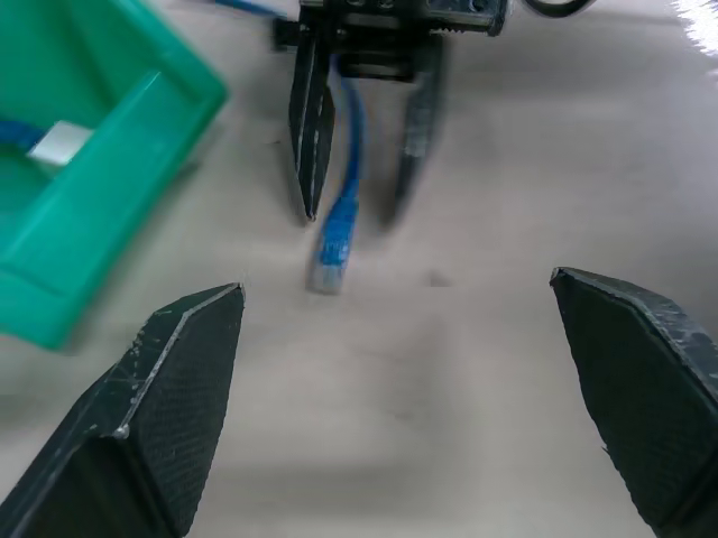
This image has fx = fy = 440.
[INFO] depth of pixel (76, 65): 17.5 centimetres
[INFO] pixel (84, 87) depth estimate: 18.1 centimetres
[INFO] camera depth of pixel (274, 177): 18.7 centimetres
[INFO] lens-to-pixel (431, 377) distance: 14.3 centimetres
[INFO] pixel (264, 146) depth estimate: 19.6 centimetres
